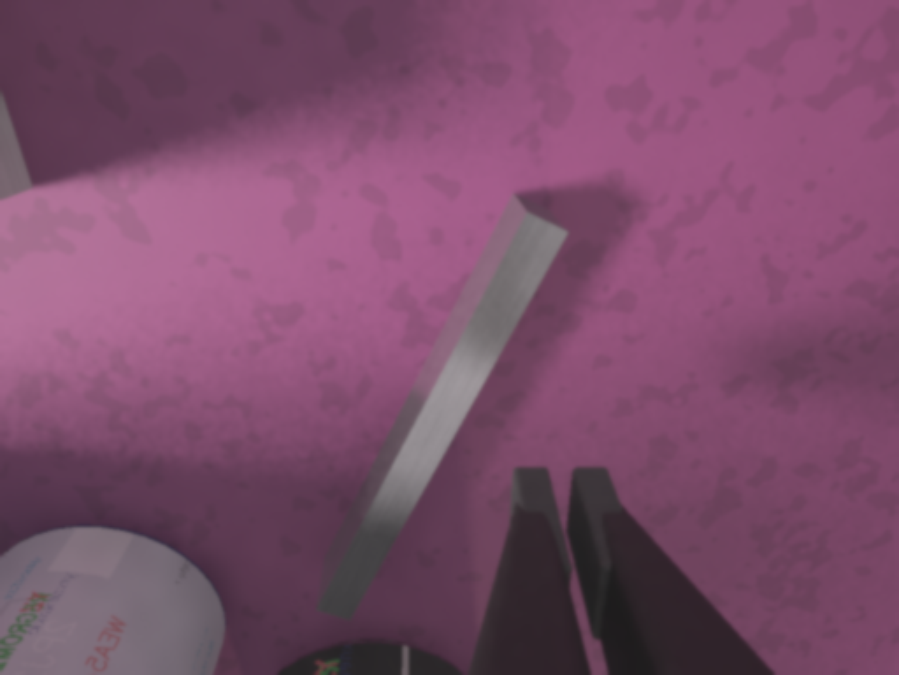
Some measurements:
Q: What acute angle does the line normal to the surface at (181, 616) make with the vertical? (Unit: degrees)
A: 90 deg
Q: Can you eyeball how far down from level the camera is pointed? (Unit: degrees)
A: 66 deg
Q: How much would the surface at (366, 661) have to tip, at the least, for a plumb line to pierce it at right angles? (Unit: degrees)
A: 90 deg
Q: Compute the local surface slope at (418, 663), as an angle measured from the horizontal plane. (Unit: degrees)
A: 90 deg
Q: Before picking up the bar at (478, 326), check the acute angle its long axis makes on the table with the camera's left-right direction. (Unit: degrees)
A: 64 deg
